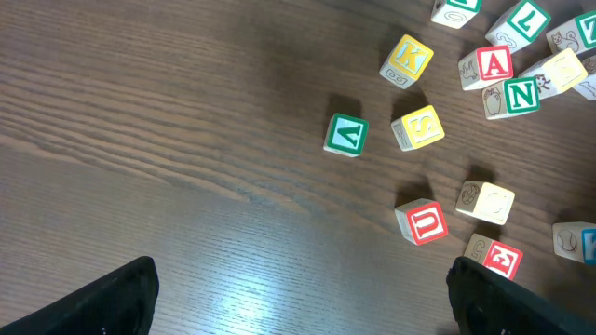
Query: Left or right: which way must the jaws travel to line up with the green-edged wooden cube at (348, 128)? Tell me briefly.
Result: My answer: right.
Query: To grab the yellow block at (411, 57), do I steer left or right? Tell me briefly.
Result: Right.
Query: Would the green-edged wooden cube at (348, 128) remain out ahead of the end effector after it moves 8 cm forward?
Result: yes
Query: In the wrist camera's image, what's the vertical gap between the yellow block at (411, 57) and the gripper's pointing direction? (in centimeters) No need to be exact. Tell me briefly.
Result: Should be 4 cm up.
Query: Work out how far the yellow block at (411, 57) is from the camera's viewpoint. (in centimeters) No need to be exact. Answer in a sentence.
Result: It's about 26 cm away.
